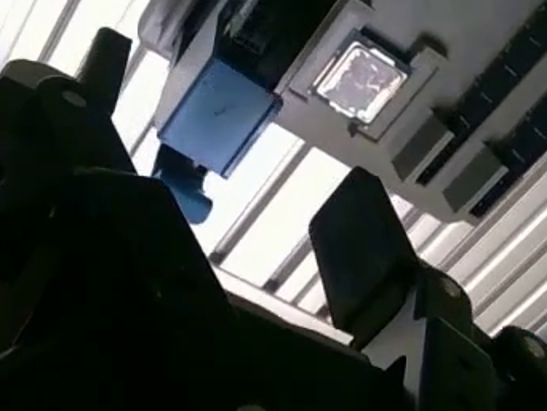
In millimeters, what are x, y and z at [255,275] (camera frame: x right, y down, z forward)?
(-12, 41, 379)

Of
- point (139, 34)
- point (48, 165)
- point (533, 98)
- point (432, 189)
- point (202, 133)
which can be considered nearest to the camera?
point (48, 165)

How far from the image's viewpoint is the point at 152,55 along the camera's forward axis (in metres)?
0.303

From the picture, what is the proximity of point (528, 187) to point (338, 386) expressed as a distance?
308 mm

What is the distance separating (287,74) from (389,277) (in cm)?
5.6

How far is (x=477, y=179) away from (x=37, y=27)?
9.02 inches

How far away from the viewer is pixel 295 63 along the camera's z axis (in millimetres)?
154

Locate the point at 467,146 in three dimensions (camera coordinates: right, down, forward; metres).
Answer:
(0.096, -0.030, 0.325)

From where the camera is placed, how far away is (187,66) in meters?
0.169

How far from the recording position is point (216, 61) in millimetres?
146

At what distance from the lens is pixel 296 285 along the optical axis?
1.262 ft

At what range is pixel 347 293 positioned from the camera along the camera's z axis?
13.6cm

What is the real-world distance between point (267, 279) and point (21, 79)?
0.282 meters

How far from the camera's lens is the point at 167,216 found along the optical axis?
0.090 meters

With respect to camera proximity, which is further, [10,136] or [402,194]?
[402,194]

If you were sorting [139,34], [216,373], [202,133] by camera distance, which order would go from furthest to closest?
[139,34], [202,133], [216,373]

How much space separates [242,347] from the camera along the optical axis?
7.6 cm

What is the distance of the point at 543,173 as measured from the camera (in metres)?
0.356

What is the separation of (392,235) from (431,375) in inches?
1.88

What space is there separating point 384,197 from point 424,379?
6.2cm

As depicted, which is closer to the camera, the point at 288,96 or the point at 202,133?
the point at 202,133

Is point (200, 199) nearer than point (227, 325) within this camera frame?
No

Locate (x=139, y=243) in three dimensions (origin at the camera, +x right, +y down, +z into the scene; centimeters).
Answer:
(-1.7, 0.5, 8.2)
